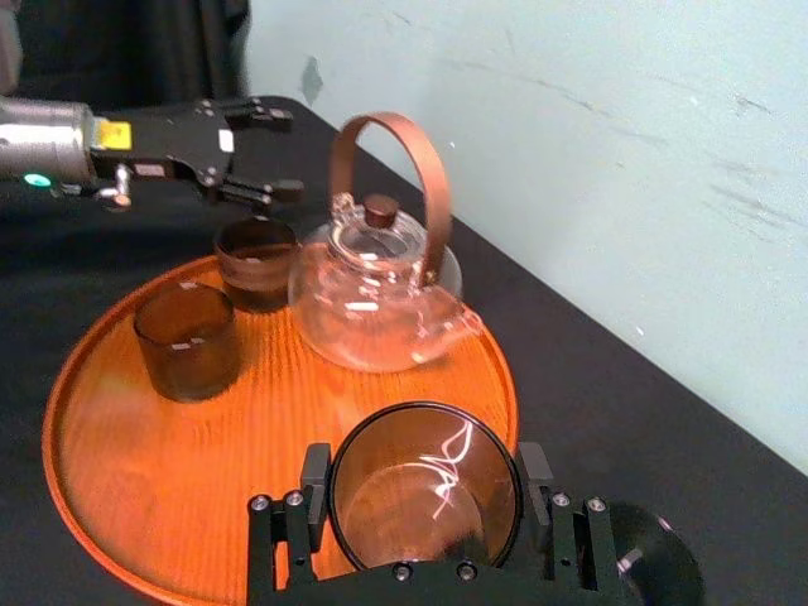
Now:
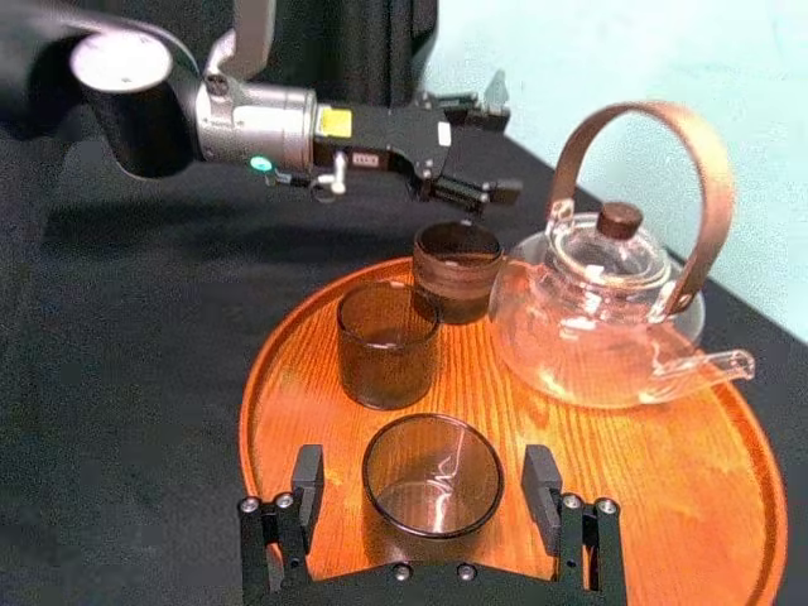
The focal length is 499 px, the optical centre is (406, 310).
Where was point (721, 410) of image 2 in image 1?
[485, 358]
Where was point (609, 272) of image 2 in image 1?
[379, 256]
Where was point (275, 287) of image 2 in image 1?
[82, 297]
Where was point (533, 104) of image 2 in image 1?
[343, 90]
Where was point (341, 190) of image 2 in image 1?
[126, 201]
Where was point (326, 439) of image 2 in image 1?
[137, 437]
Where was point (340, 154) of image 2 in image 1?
[121, 166]
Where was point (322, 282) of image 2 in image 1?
[132, 287]
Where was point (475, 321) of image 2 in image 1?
[283, 307]
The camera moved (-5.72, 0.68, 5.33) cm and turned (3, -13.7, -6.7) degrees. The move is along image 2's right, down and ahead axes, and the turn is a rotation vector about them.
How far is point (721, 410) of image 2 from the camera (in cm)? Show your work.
In image 1: (485, 358)
Lens distortion: small
Without the rotation = (485, 358) rotated by (-3, 13.7, 6.7) degrees = (607, 406)
Disparity in x = 607 - 721 = -114 px
Pixels from centre = 607 - 406 = 201 px
Depth = (focal length * move right - pixels from centre * move ahead) / disparity = (499 * (-5.72) - 201 * 5.33) / (-114) = (-2854.28 - 1071.33) / (-114) = -3925.61 / (-114) = 34.4 cm
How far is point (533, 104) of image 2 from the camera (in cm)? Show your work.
In image 1: (343, 90)
Lens distortion: small
Without the rotation = (343, 90) rotated by (-3, 13.7, 6.7) degrees = (487, 121)
Disparity in x = 487 - 533 = -46 px
Pixels from centre = 487 - 406 = 81 px
Depth = (focal length * move right - pixels from centre * move ahead) / disparity = (499 * (-5.72) - 81 * 5.33) / (-46) = (-2854.28 - 431.73) / (-46) = -3286.01 / (-46) = 71.4 cm
